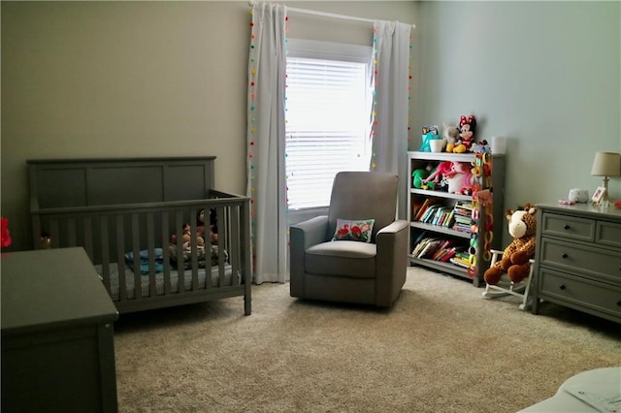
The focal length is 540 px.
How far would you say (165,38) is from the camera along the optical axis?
4.02m

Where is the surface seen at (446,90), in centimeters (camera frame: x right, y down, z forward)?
(125, -106, 494)

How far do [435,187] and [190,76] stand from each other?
2.26 metres

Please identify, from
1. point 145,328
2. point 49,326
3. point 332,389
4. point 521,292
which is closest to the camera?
point 49,326

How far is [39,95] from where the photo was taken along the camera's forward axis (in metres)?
3.64

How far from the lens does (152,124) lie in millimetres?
4031

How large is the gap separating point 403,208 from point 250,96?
1.82 metres

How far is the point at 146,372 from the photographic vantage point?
9.14ft

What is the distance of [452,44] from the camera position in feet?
15.9

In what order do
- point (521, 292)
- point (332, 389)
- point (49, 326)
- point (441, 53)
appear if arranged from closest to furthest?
1. point (49, 326)
2. point (332, 389)
3. point (521, 292)
4. point (441, 53)

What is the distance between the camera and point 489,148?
4352mm

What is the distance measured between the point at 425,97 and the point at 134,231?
311cm

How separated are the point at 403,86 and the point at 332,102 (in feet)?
2.36

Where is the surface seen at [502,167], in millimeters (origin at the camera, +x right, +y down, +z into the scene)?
(1561, -320, 4402)

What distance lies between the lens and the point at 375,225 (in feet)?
13.8

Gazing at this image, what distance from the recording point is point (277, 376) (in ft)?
8.96

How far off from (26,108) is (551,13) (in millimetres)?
3782

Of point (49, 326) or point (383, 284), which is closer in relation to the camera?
point (49, 326)

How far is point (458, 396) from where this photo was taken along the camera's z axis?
2529 millimetres

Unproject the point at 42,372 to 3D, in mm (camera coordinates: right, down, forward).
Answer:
(-641, 397, 1291)

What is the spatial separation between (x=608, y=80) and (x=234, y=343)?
3007mm

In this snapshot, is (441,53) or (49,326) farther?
(441,53)

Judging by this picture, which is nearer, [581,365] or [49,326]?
[49,326]
